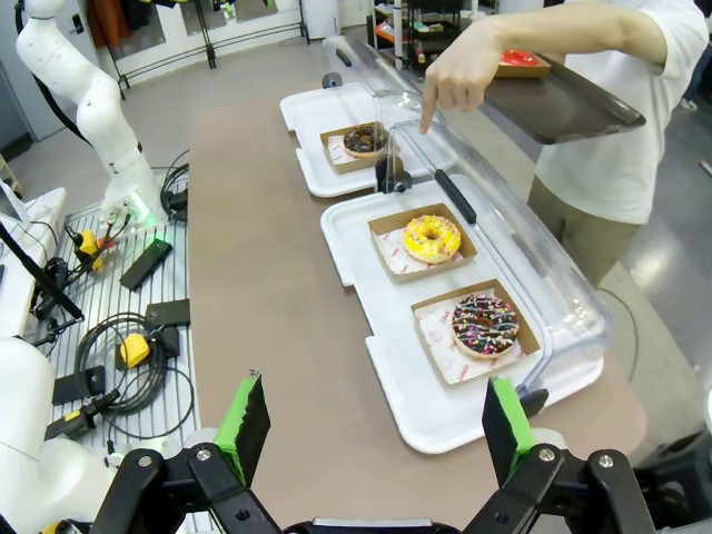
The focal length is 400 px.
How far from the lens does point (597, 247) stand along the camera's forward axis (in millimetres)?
746

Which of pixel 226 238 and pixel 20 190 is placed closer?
pixel 226 238

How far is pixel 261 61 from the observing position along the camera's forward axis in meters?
3.343

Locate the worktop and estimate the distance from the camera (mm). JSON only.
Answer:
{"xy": [278, 312], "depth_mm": 616}

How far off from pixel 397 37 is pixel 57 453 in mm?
3385

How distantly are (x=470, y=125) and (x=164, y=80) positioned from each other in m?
2.990

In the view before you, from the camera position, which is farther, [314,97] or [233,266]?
[314,97]

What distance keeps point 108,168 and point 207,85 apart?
275.7cm

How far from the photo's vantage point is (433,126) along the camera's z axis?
23.58 inches

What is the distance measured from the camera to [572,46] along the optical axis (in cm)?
36.9

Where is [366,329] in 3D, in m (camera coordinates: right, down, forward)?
(0.014, 0.077, 0.583)

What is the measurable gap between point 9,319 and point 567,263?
3.717ft

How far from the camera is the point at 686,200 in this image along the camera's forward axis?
1966mm

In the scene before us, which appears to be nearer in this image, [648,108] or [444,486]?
[444,486]

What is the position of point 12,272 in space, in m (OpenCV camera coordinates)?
(-0.960, -0.013, 0.830)

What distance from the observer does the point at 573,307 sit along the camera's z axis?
0.388 meters

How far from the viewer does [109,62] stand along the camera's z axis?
10.445 ft

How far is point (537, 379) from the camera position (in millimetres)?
409
